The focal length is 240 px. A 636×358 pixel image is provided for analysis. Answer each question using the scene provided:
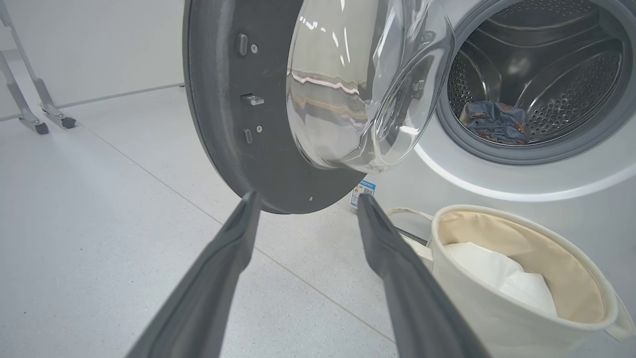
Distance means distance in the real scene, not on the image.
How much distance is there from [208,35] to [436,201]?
0.628 metres

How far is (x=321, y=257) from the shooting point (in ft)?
2.249

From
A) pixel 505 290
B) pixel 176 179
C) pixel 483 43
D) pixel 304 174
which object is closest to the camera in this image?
pixel 304 174

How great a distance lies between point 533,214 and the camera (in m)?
0.519

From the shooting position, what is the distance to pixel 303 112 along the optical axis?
0.280 m

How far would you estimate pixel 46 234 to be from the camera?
0.714 m

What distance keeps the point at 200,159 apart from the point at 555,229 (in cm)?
124.9

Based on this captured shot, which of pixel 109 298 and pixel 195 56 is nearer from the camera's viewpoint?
pixel 195 56

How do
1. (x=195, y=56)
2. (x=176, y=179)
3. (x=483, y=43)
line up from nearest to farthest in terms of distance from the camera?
(x=195, y=56)
(x=483, y=43)
(x=176, y=179)

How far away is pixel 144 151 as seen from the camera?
1.189 meters

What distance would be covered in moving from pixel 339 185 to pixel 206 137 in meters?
0.272

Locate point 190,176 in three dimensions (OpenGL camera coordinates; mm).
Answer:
(-532, -8, -1023)

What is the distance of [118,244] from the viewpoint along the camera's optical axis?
0.701 m

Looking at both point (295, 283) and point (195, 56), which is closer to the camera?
point (195, 56)

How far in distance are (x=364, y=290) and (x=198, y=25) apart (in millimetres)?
620

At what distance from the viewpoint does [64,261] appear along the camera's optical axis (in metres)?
0.638

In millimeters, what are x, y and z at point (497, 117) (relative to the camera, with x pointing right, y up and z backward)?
(455, 144, -606)

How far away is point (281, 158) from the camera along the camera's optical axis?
0.309 m

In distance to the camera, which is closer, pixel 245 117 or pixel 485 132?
pixel 245 117

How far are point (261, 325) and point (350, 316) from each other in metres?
0.196

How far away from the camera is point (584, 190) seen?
0.452 metres

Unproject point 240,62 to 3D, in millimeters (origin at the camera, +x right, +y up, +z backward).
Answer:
(-68, 98, -214)

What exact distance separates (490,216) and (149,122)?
1.796 meters
